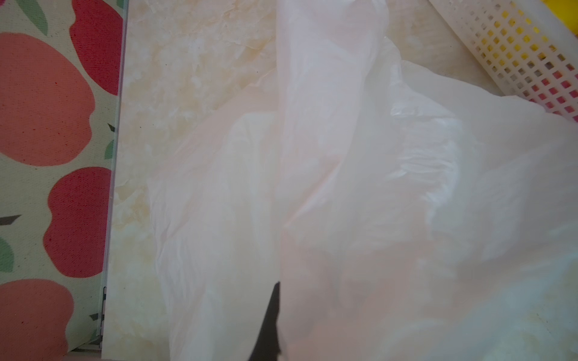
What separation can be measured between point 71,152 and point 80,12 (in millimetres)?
260

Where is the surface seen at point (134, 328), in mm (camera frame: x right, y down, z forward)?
(-231, 220, 311)

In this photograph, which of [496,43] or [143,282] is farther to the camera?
[143,282]

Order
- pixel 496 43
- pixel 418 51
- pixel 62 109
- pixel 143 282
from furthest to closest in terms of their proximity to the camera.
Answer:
1. pixel 62 109
2. pixel 143 282
3. pixel 418 51
4. pixel 496 43

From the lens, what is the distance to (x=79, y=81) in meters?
0.38

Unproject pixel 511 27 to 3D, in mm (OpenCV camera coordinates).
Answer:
(229, -141, 205)

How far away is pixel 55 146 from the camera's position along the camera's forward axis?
333 mm

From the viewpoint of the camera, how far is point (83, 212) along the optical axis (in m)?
0.37

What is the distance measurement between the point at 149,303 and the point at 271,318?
34.6 cm

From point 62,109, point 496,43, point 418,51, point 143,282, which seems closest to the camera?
point 496,43

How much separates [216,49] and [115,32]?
0.30 meters

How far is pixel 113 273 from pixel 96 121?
27.7cm

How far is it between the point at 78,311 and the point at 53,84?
363 millimetres

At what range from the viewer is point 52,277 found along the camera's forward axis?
319 mm

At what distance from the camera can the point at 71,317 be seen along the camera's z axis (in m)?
0.34

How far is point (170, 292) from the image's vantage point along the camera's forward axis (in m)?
0.31

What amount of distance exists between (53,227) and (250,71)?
1.298 feet

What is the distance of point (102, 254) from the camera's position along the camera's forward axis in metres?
0.39

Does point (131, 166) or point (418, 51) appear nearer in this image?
point (418, 51)

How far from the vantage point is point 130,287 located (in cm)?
32.3

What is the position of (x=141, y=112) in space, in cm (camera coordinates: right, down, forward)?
(-26.3, -10.9, 37.2)

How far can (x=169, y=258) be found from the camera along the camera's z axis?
0.32 meters

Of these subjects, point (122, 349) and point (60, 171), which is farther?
point (60, 171)
